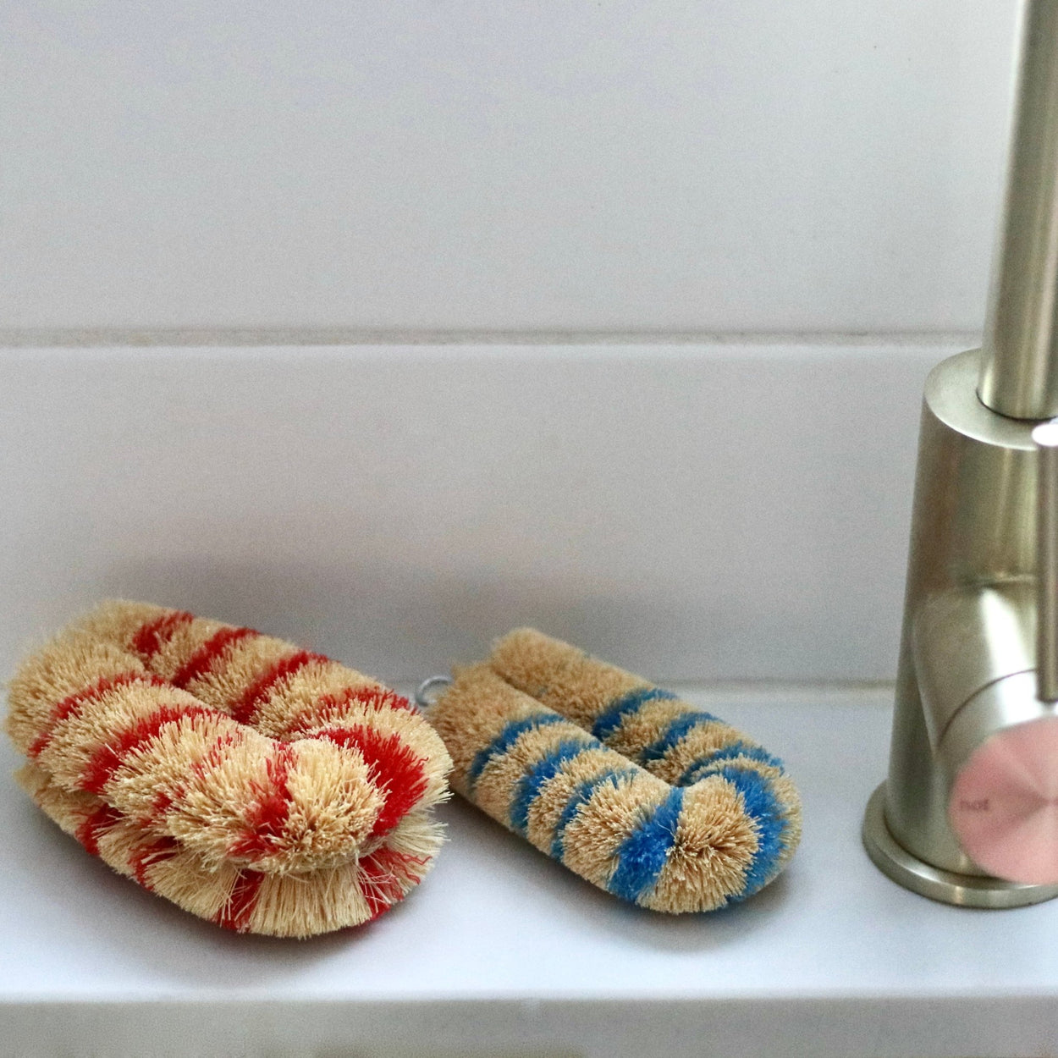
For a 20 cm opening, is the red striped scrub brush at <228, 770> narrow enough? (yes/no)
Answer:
Yes.
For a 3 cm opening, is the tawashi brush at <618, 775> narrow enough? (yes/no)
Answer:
No.
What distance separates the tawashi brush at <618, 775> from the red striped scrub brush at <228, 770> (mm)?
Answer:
110 mm.
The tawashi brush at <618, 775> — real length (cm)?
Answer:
11 cm.
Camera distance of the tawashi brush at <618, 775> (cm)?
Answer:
57 cm.
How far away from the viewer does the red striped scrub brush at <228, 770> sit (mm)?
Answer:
544 mm.
